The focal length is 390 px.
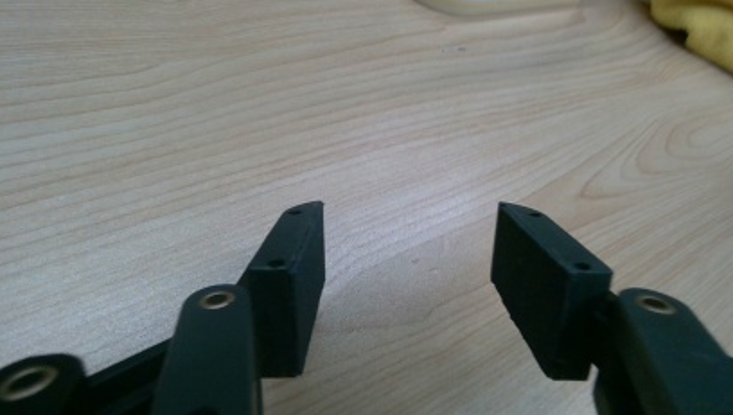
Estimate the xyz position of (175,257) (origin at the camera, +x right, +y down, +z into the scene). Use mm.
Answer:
(-58, 15, 119)

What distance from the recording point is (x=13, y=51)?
15.4cm

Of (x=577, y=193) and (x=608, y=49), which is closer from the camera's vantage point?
(x=577, y=193)

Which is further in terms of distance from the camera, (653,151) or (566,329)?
(653,151)

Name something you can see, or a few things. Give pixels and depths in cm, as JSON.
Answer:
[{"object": "cloth", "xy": [708, 29], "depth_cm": 27.3}]

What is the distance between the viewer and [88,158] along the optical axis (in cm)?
13.3

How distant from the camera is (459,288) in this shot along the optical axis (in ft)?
0.43

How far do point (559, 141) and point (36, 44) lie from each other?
0.762 ft

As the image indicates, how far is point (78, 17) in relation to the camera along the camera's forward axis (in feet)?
0.57

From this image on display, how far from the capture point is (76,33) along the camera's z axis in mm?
167

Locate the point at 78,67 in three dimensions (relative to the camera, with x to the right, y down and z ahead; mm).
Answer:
(-114, -56, 155)

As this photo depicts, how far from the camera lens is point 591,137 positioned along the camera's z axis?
0.648ft

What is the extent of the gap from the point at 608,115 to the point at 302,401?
21.2 centimetres

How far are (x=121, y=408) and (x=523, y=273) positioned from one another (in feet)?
0.26

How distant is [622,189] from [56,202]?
0.732 feet

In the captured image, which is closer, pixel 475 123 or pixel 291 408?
pixel 291 408

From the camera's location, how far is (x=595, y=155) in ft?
0.62

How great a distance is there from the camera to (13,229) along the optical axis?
115 mm
